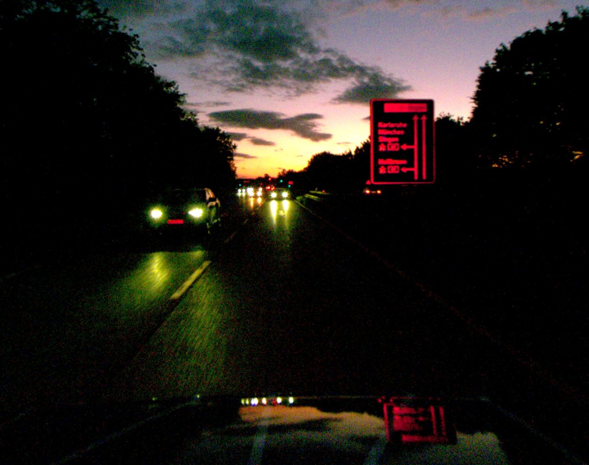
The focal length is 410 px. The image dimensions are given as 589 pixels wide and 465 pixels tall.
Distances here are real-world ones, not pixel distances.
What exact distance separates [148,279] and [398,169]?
11.0m

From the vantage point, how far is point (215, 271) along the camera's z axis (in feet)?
27.5

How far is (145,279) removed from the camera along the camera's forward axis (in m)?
7.80

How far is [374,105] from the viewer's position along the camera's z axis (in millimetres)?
15516

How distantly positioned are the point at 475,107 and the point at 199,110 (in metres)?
31.6

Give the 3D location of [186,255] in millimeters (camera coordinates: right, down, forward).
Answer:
(-2777, 566, 10412)

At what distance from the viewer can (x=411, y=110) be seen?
15.7 metres

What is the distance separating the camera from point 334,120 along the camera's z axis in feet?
51.8

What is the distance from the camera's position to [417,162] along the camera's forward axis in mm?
15945

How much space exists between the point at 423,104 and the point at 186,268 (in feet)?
37.8

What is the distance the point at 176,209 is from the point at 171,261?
4.11 m

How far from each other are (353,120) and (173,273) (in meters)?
10.2

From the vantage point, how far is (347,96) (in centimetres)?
1548

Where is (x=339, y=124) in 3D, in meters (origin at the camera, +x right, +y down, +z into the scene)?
(1.74, -4.24, 15.87)

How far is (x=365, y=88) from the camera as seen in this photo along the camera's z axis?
15.4 meters

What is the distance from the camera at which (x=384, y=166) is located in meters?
15.8

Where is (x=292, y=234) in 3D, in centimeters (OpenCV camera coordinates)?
(-11, 5, 1422)
